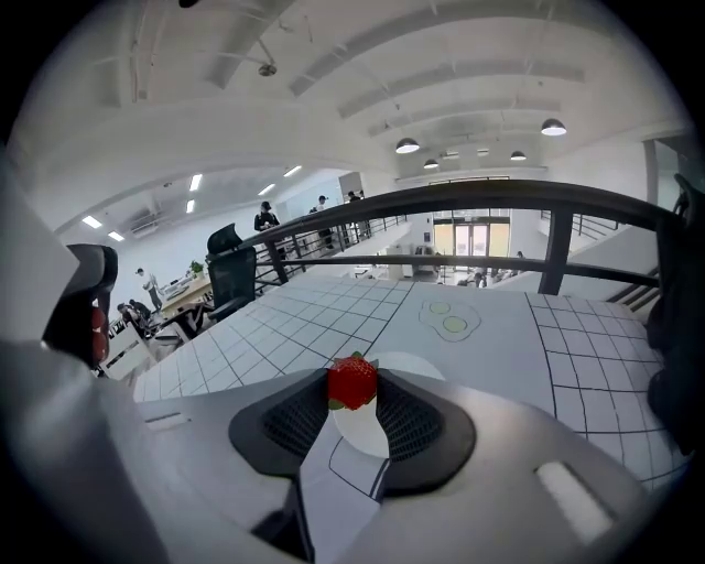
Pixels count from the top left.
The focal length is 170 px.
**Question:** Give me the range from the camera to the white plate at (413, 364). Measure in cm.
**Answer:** I'd say 22.3 cm.

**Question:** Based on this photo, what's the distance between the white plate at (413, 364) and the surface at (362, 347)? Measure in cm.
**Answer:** Roughly 9.9 cm.

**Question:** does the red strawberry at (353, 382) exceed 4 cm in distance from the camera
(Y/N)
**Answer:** Y

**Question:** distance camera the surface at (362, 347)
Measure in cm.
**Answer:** 29.3 cm from the camera.

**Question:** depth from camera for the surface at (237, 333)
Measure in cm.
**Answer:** About 41.6 cm from the camera.

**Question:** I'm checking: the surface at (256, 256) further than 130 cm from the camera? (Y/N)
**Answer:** N

